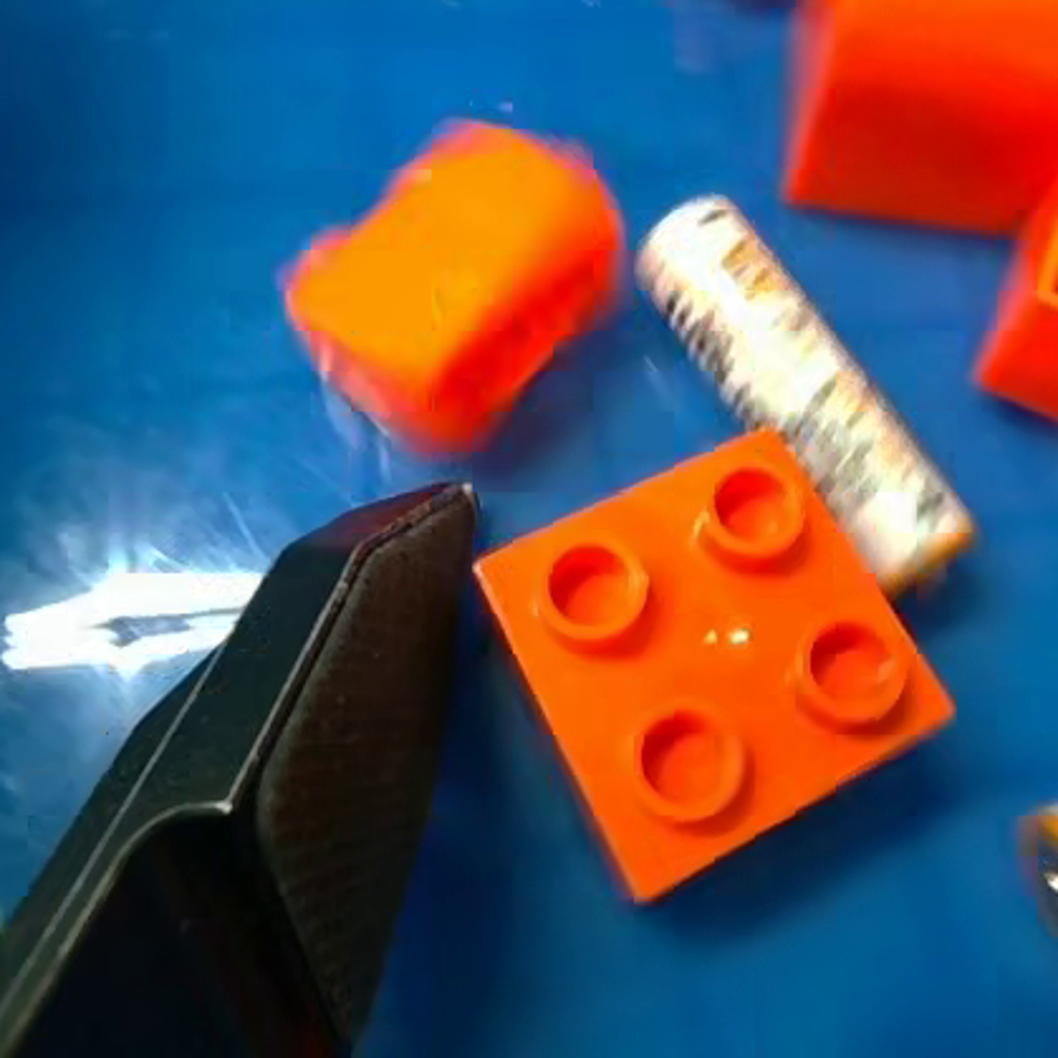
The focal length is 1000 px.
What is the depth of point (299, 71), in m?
0.13
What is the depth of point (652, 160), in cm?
13.2
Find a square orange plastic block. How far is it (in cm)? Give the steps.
Pixel: (710, 655)
Edges: (633, 488), (795, 811)
Apparent size = √((795 − 633)² + (811 − 488)²) = 361 px
Real size ≈ 3.2 cm
Depth = focal length × real size ÷ apparent size = 1000 × 3.2 ÷ 361 = 8.9 cm
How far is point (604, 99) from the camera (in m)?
0.14
